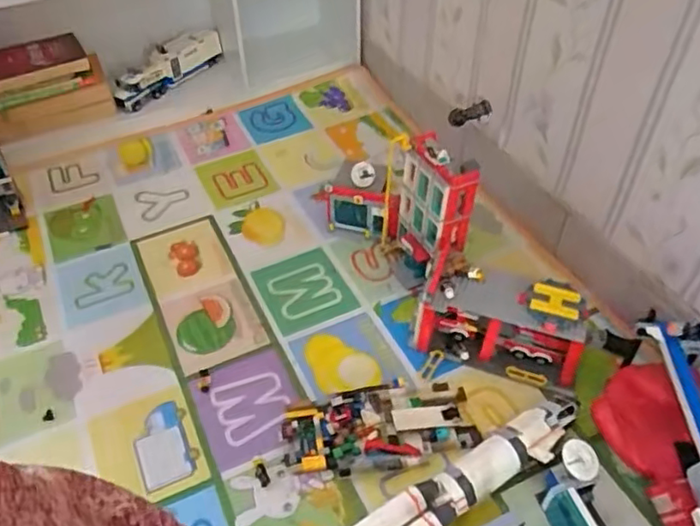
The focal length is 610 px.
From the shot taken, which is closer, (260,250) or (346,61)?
(260,250)

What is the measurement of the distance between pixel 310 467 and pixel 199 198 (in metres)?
0.642

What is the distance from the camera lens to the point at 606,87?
2.969 feet

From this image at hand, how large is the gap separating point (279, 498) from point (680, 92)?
0.738m

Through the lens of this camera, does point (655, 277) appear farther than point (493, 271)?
No

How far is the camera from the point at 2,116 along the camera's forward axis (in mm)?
1286

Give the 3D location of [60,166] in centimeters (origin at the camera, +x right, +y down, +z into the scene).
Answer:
(-66.3, -22.1, 134.4)

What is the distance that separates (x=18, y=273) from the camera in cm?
111.9

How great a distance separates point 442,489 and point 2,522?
27.04 inches

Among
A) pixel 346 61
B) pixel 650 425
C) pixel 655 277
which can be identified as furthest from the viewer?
pixel 346 61

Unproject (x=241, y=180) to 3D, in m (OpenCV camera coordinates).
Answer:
(-0.237, -0.179, 1.305)

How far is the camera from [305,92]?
57.45 inches

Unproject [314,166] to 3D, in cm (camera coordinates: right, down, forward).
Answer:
(-7.9, -21.2, 133.7)

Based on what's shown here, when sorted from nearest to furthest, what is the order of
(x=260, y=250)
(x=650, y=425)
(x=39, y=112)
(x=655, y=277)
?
(x=650, y=425) < (x=655, y=277) < (x=260, y=250) < (x=39, y=112)

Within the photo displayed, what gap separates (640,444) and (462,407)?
0.751ft

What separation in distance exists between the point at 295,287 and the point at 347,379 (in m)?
0.197

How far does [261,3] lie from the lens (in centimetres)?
139.6

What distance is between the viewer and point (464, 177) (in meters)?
0.925

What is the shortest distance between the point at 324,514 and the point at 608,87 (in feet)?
2.327

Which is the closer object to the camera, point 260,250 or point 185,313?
point 185,313

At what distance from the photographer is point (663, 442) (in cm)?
84.9

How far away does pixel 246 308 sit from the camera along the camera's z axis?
106.6 centimetres

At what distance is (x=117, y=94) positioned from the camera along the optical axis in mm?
1351
